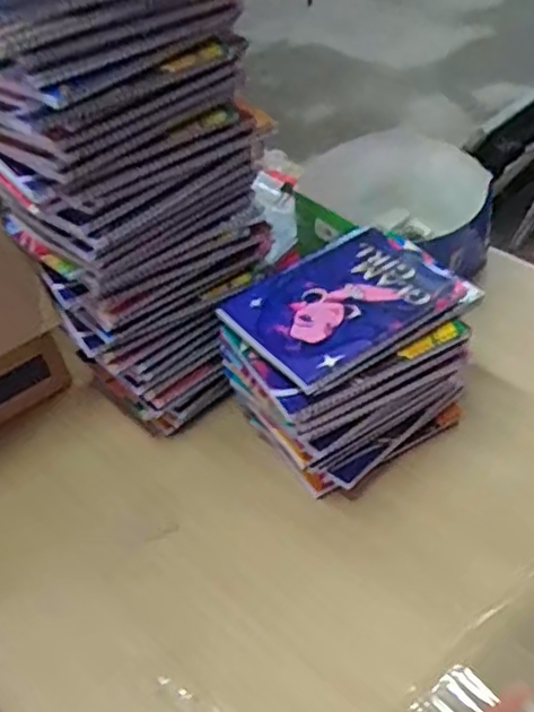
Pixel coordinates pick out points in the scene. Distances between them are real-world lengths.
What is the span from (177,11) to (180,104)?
0.07m

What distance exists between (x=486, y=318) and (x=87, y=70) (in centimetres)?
55.4

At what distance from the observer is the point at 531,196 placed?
2.60 m

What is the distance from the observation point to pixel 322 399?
25.26 inches

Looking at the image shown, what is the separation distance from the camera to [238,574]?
69.8cm

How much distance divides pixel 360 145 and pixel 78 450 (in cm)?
60.8

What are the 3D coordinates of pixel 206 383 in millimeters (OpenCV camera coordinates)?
(-71, 34, 832)

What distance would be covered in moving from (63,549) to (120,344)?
24.7 centimetres

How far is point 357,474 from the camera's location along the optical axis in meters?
0.74

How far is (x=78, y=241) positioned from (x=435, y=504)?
1.448 feet

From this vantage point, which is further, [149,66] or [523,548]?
[523,548]

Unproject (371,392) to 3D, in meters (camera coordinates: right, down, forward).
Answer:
(0.102, 0.036, 0.671)

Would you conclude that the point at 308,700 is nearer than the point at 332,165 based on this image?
Yes

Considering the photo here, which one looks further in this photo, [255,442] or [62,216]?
[255,442]

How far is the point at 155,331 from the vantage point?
767 mm

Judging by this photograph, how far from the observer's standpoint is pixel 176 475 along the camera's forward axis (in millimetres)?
818

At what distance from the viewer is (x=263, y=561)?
2.308 ft

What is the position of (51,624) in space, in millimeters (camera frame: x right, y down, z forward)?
(-215, 267, 685)

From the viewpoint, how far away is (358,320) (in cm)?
67.9

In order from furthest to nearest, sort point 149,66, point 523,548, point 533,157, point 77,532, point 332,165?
point 533,157, point 332,165, point 77,532, point 523,548, point 149,66

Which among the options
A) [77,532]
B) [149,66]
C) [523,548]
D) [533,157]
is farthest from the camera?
[533,157]

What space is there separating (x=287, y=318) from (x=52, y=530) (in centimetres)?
39.0

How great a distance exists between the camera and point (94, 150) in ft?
2.04
